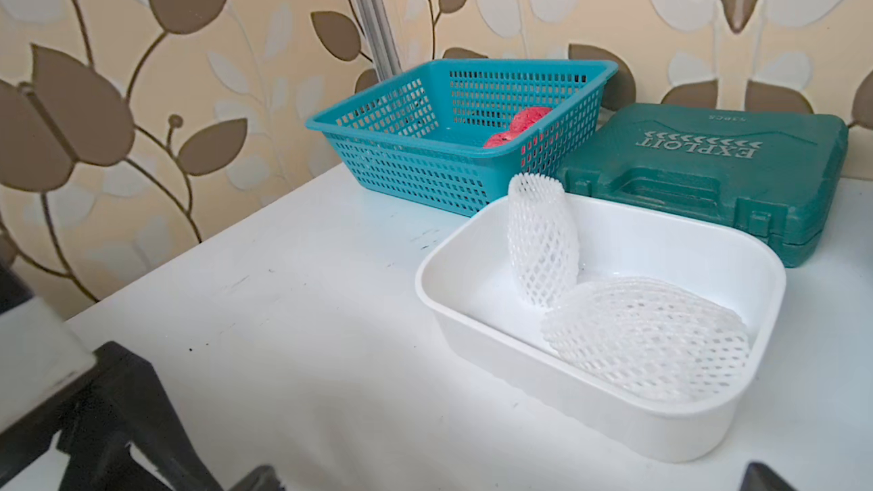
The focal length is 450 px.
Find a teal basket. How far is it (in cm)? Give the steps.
Pixel: (391, 150)
Edges: (324, 135), (585, 139)
Apparent size = √((585 − 324)² + (139 − 135)²) = 261 px
Actual size ≈ 33.3 cm
Distance from the camera = focal length × actual size ÷ apparent size = 450 × 33.3 ÷ 261 = 57.4 cm
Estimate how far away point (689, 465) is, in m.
0.269
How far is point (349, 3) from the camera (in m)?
0.793
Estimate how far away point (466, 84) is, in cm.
72.2
